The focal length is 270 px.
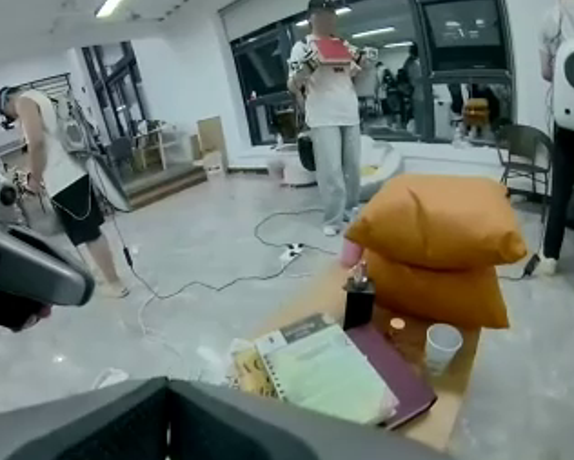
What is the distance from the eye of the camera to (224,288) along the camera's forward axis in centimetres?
167.8

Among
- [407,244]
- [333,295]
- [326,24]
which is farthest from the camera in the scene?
[326,24]

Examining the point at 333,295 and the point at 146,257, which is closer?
the point at 333,295

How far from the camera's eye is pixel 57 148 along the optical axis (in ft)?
3.534

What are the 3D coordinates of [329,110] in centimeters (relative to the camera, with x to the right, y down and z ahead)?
(32.4, -81.2, 193.8)

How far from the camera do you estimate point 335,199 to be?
2.166 m

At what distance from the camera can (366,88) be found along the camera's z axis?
3366 millimetres

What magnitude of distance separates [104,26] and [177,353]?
4.652 metres

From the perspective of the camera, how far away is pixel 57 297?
0.424 ft

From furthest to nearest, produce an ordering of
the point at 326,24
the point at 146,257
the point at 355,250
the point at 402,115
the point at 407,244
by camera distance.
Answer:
the point at 402,115 → the point at 146,257 → the point at 326,24 → the point at 355,250 → the point at 407,244

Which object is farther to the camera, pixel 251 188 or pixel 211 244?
pixel 251 188

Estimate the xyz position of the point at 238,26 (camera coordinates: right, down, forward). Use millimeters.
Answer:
(-468, -2980, 3618)

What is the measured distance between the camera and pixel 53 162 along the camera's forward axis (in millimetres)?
1082

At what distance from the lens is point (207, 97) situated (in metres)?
4.186

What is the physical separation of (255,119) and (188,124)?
124.8 centimetres

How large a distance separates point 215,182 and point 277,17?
2.491m

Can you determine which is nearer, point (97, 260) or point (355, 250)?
point (355, 250)

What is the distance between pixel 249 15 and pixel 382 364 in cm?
439.9

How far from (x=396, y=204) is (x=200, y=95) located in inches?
173.93

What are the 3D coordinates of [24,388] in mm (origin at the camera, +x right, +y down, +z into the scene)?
(-1275, 844, 839)

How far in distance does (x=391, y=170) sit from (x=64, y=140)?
2.799 m

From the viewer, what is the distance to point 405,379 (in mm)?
517

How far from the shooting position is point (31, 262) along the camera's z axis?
11.8cm
